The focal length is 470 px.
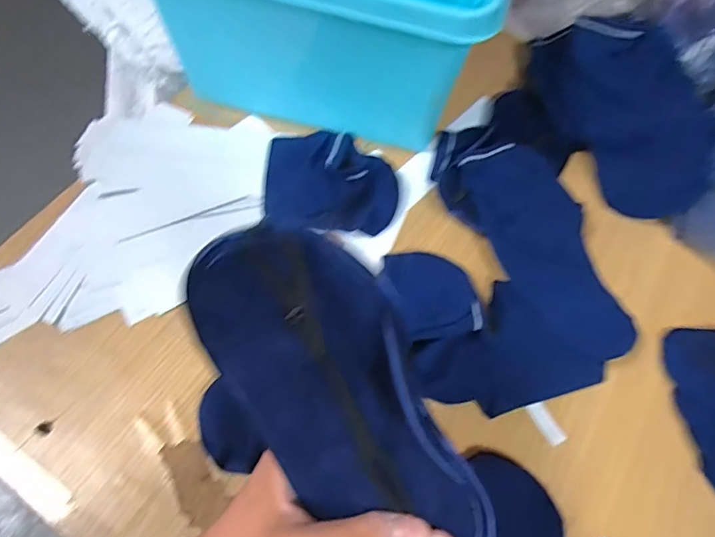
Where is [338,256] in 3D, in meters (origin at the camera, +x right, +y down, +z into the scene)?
(-0.006, -0.004, 0.161)

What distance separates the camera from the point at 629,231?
0.42 meters

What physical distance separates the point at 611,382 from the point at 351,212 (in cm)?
24.3

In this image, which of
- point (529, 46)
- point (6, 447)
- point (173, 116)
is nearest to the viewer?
point (6, 447)

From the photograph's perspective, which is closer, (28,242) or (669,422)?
(669,422)

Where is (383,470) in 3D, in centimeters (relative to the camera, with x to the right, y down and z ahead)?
(1.1, 8.7, 20.4)

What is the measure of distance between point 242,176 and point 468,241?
8.56 inches

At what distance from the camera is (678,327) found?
0.39 metres

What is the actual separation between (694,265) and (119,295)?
1.601 ft

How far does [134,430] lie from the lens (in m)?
0.33

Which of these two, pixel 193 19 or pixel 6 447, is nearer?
pixel 6 447

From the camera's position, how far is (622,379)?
367 mm

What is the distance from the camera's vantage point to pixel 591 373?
1.180 feet

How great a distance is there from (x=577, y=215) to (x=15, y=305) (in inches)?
17.83

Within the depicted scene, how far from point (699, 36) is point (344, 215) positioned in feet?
1.10

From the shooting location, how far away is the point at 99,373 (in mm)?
345

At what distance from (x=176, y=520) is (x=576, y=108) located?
0.46 metres

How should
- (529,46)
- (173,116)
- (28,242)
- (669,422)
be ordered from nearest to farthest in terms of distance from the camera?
(669,422) < (28,242) < (173,116) < (529,46)

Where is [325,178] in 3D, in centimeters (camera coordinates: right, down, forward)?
(-2.6, -7.5, 39.2)

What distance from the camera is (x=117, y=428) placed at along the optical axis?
33.0 centimetres

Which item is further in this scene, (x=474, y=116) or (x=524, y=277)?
(x=474, y=116)

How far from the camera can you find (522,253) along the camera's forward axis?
0.38 m

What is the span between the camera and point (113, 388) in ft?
1.12
